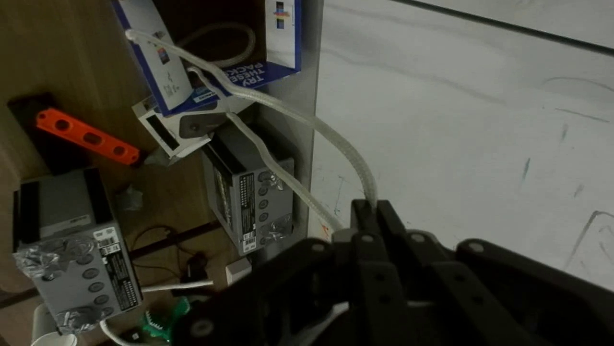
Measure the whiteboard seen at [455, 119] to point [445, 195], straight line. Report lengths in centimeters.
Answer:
10.5
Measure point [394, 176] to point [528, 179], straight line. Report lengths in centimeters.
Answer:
20.2
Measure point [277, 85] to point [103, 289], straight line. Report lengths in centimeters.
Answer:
52.8
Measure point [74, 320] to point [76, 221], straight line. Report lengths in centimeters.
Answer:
20.0
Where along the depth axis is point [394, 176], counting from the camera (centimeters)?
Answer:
54.5
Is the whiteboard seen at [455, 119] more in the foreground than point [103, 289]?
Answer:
yes
